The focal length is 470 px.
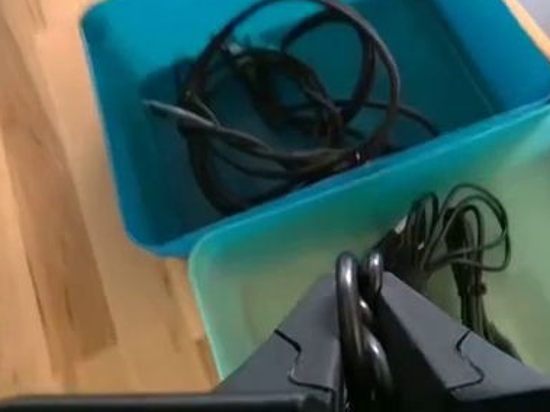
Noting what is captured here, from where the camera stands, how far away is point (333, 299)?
88mm

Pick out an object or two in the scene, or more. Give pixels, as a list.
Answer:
- black cable (347,285)

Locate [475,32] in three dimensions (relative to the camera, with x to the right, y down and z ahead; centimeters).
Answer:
(14.2, -12.3, 32.0)

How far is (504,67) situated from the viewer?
29.5cm

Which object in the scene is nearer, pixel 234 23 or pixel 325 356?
pixel 325 356

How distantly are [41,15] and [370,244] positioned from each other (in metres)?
0.35

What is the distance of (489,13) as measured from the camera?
0.30m

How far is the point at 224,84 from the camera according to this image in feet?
1.19

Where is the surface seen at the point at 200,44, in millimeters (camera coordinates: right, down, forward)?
(-57, -127, 377)

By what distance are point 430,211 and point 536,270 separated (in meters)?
0.07

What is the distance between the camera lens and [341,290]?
0.289ft

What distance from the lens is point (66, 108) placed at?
38.5 centimetres

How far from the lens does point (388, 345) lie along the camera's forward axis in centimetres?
8.3

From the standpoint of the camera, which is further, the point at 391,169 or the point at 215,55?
the point at 215,55

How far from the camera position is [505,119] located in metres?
0.25

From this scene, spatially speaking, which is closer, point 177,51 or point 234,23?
point 234,23

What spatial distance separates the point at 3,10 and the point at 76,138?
6.47 inches

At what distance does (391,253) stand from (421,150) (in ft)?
0.23
